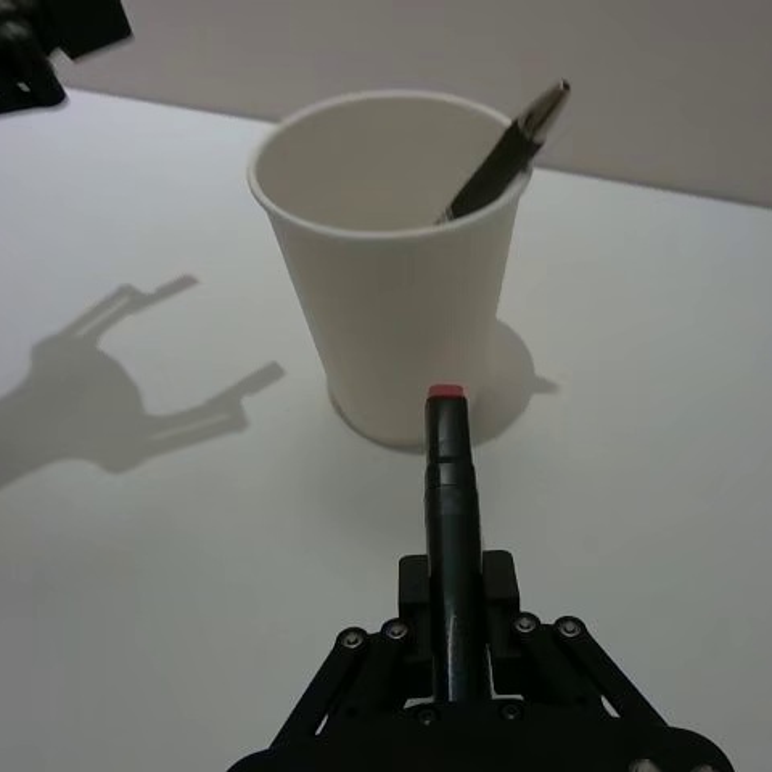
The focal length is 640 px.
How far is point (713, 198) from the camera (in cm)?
38.2
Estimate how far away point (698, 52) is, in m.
0.327
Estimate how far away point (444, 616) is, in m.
0.145
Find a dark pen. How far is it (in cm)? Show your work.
Pixel: (504, 153)
Edges: (496, 143), (528, 168)
Span in the image = √((528 − 496)² + (168 − 143)²) = 41 px
Physical span ≈ 1.2 cm
Depth = focal length × physical span ÷ span in the image = 640 × 1.2 ÷ 41 = 18.7 cm
